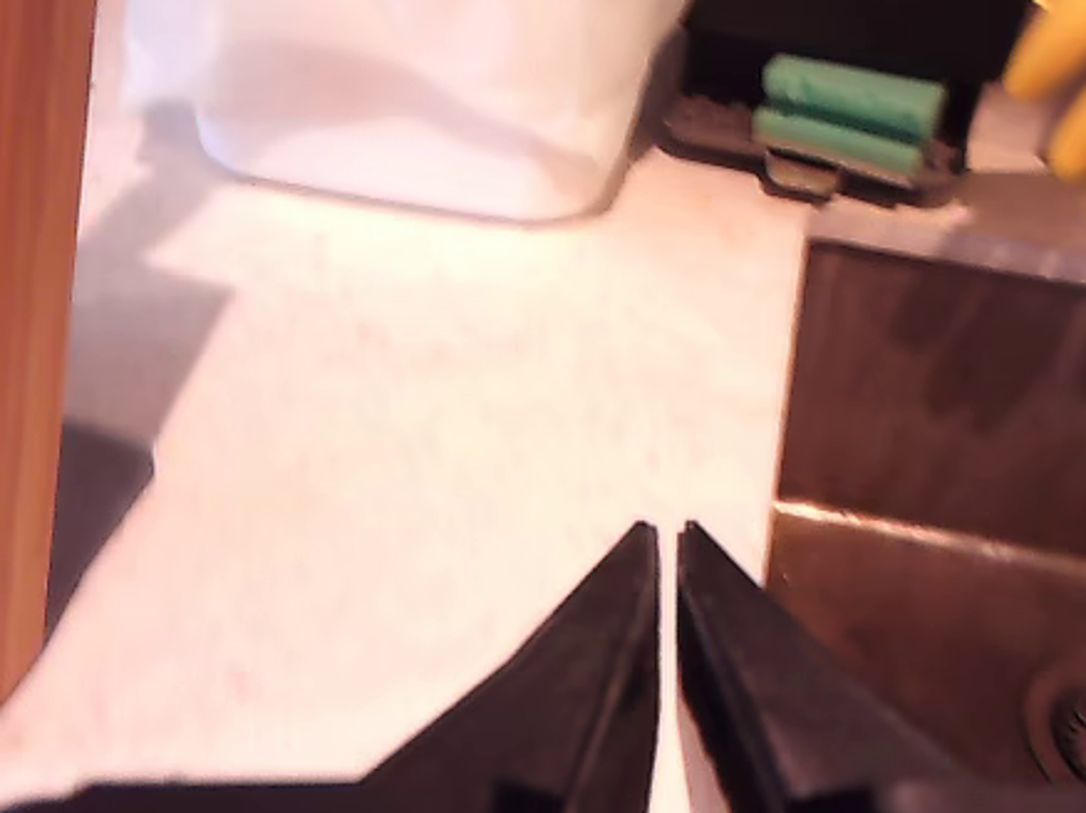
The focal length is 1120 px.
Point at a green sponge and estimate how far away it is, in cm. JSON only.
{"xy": [888, 105], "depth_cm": 62.2}
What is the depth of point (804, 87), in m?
0.63
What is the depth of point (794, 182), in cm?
63.6
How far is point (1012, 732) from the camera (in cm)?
64.1
